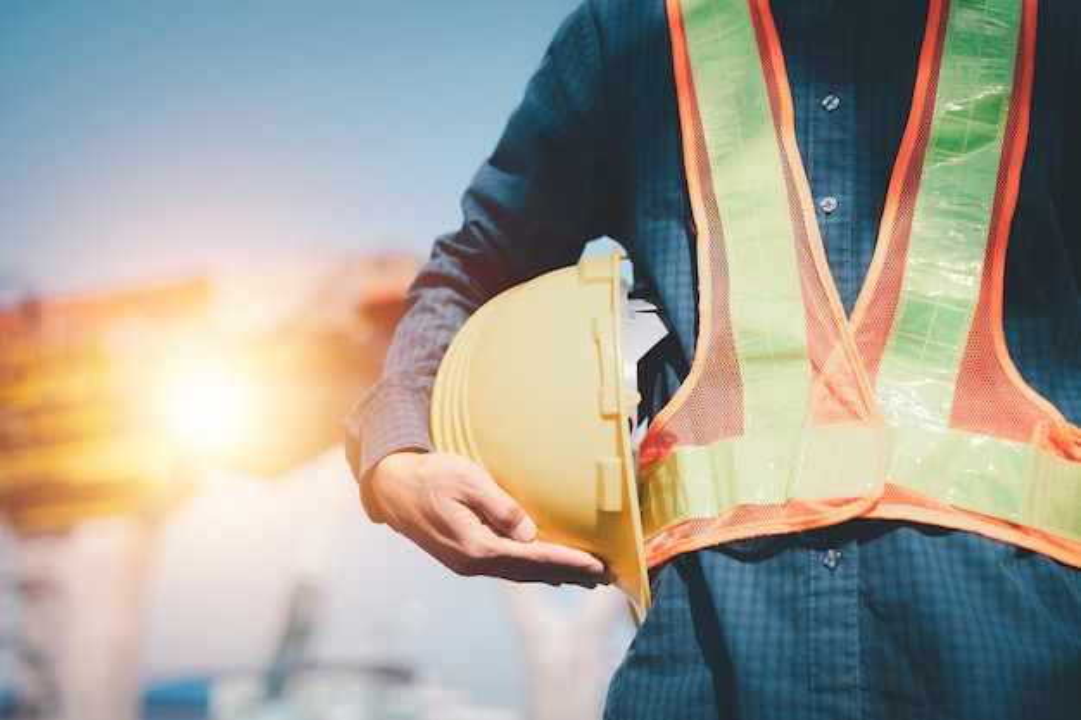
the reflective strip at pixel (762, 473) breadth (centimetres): 4.4
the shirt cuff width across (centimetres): 9.3
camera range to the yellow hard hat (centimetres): 110.8
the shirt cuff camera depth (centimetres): 119.6
